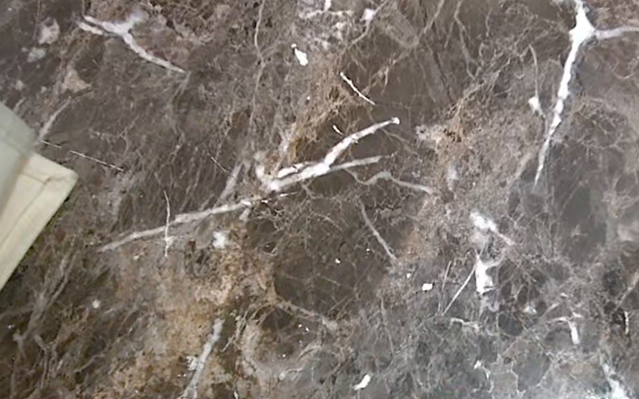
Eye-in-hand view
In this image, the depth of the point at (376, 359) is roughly 0.273 meters.
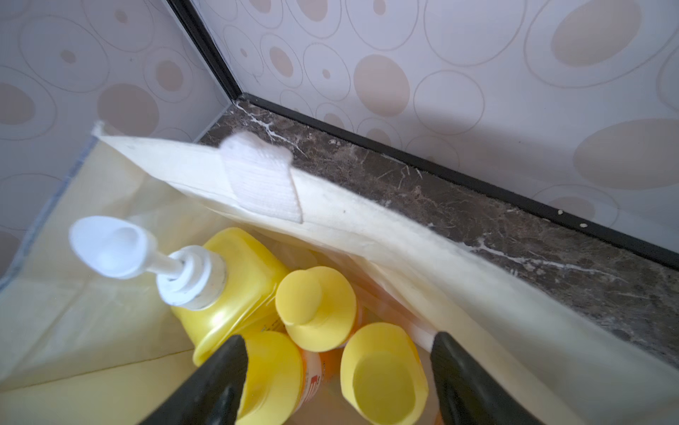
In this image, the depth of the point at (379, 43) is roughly 0.343 meters.
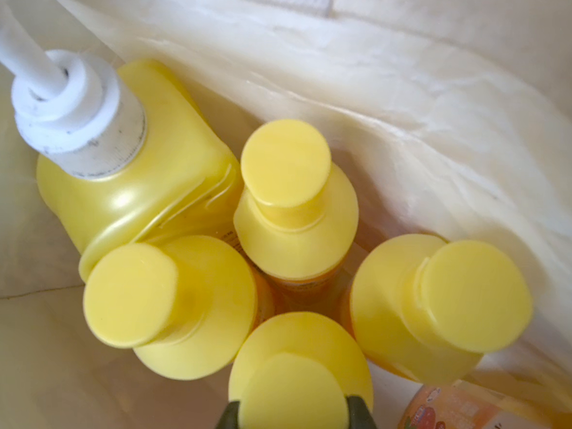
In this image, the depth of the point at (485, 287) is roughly 0.082 meters.
